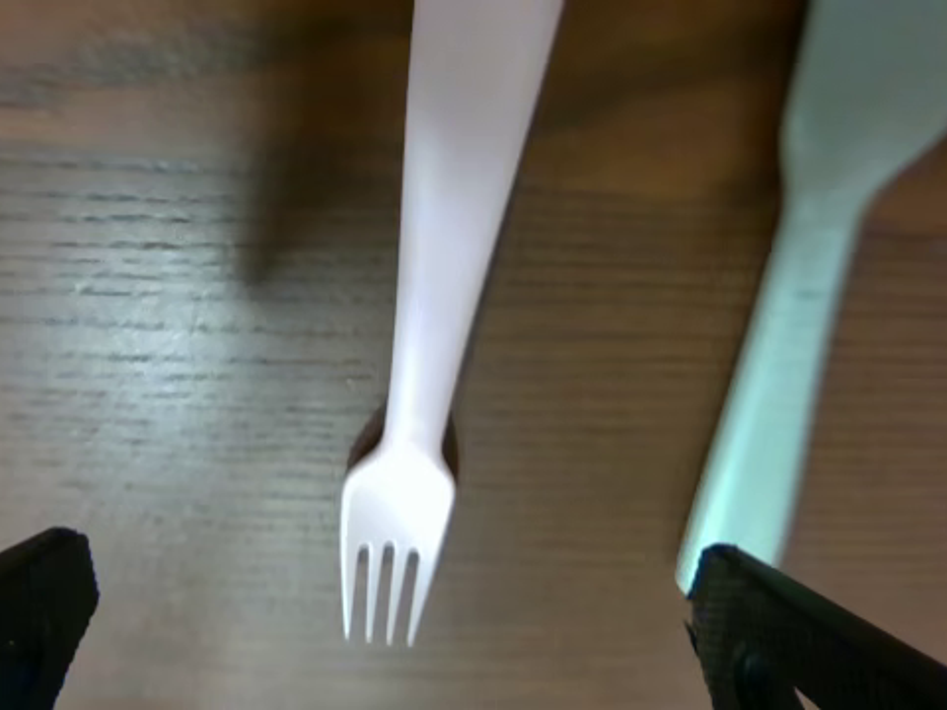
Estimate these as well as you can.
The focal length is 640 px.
Question: If the robot exchanged the positions of the white fork located at (478,40) and the utensil located at (894,52), would the utensil located at (894,52) appear on the left or right of the white fork located at (478,40)?
Answer: left

Question: If the white fork located at (478,40) stays put and the utensil located at (894,52) is nudged so they separate, which way is the utensil located at (894,52) nudged, left or right, as the camera sees it?
Answer: right

